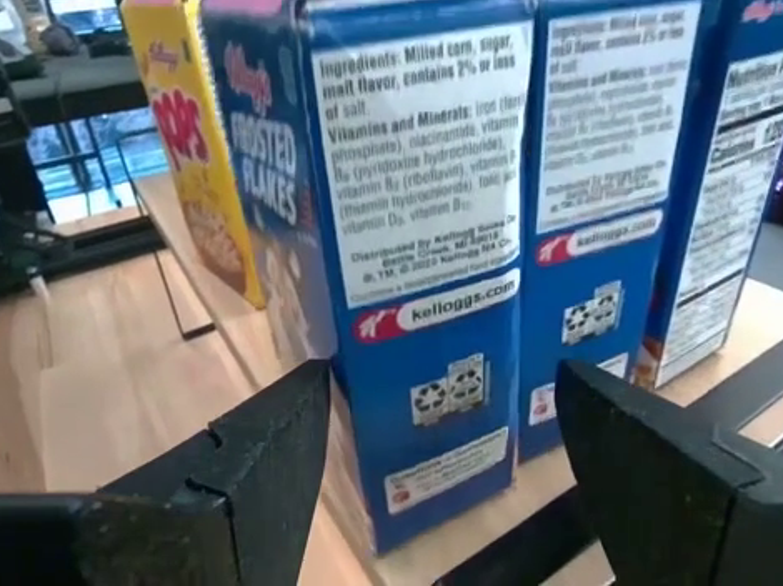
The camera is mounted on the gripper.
Is the robot's tool lined up with the yellow box at [175, 14], allowing 5 cm of error? Write 1 for yes and 0 for no. 0
How far must I push the gripper forward so the fingertips line up with the blue cereal box at [615, 34]? Approximately 1.5 cm.
After a 20 cm push forward along its pointing axis, is the end effector still shy of the yellow box at [175, 14]? Write 1 for yes and 0 for no. 0
Shift needed to aim at the blue cereal box at [615, 34], excluding any forward motion? 3.0 cm to the right and 6.5 cm up in the gripper's frame.
